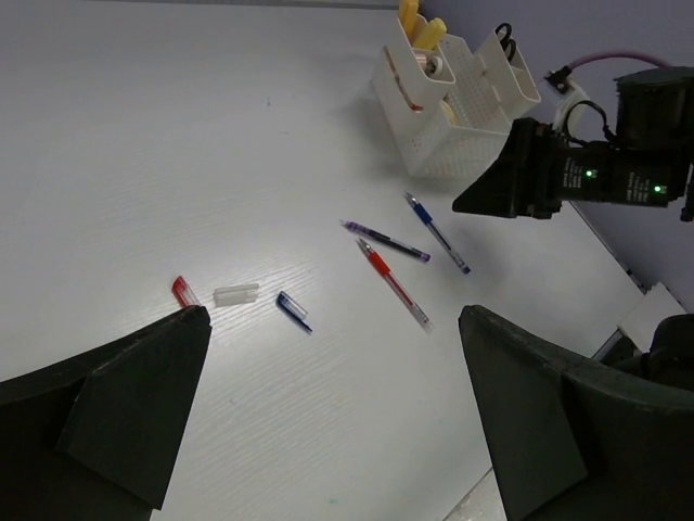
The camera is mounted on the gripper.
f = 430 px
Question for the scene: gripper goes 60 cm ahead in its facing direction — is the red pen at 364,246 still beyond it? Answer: No
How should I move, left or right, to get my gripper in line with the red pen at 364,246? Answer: Right
